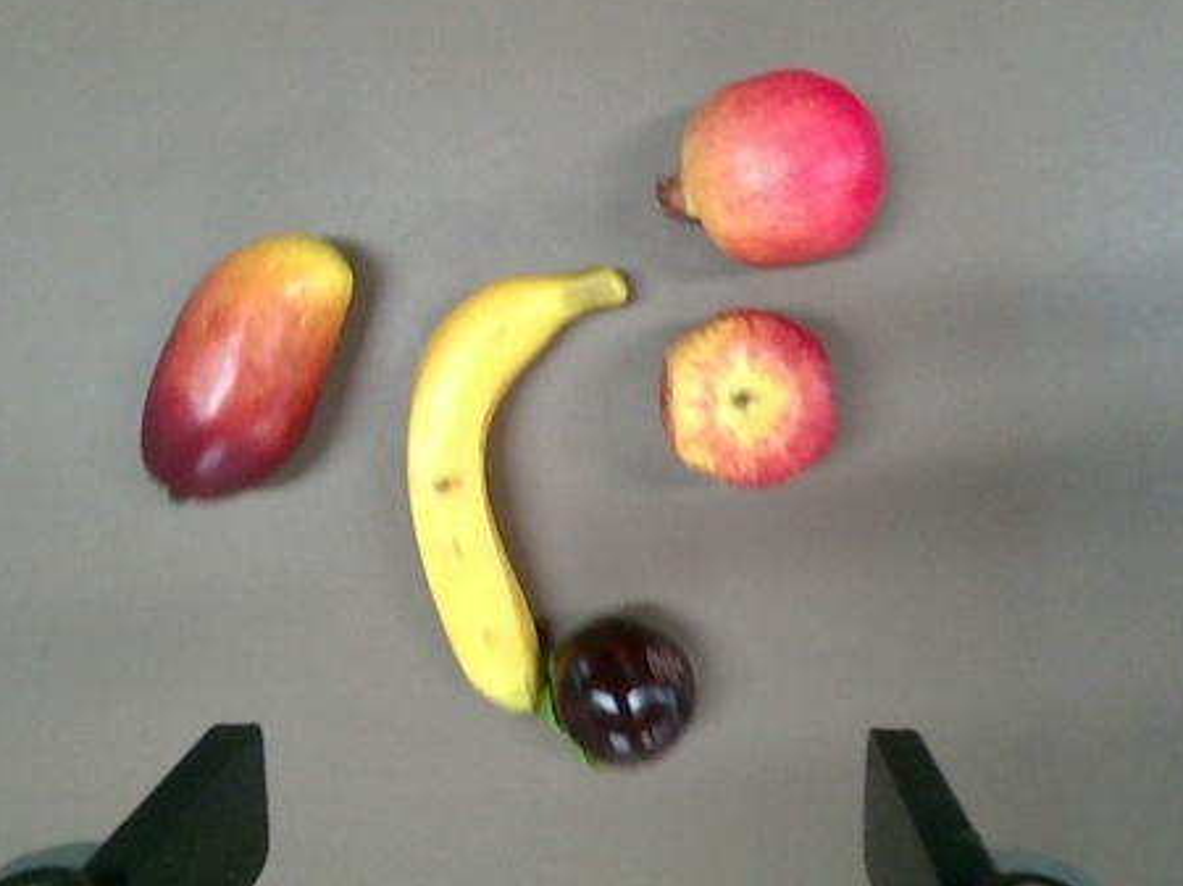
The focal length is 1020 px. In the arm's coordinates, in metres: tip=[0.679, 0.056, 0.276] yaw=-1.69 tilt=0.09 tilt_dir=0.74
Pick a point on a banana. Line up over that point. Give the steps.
Banana: pixel (506, 324)
Going straight down, the gripper lands at: (652, 519)
Error right in the image ≈ -0.056 m
Error up in the image ≈ 0.085 m
Image right, in the arm's axes = (cos(yaw), sin(yaw)) = (cos(-1.69), sin(-1.69)) = (-0.119, -0.993)
Image up, in the arm's axes = (-sin(yaw), cos(yaw)) = (0.993, -0.119)
Move = error right × image right + error up × image up = -0.056 × (-0.119, -0.993) + 0.085 × (0.993, -0.119) = (0.091, 0.045) m
Goal = tip + move = (0.679, 0.056) + (0.091, 0.045) = (0.770, 0.101) m
Distance to move = √(0.091² + 0.045²) = 0.102 m
Already lined up (within 0.02 m)? 0.102 ≥ 0.02, so no
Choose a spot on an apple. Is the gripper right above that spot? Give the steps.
Apple: pixel (745, 377)
Going straight down, the gripper lands at: (652, 519)
Error right in the image ≈ 0.039 m
Error up in the image ≈ 0.062 m
Image right, in the arm's axes = (cos(yaw), sin(yaw)) = (cos(-1.69), sin(-1.69)) = (-0.119, -0.993)
Image up, in the arm's axes = (-sin(yaw), cos(yaw)) = (0.993, -0.119)
Move = error right × image right + error up × image up = 0.039 × (-0.119, -0.993) + 0.062 × (0.993, -0.119) = (0.057, -0.046) m
Goal = tip + move = (0.679, 0.056) + (0.057, -0.046) = (0.736, 0.010) m
Distance to move = √(0.057² + (-0.046)²) = 0.073 m
Lined up (within 0.02 m)? 0.073 ≥ 0.02, so no
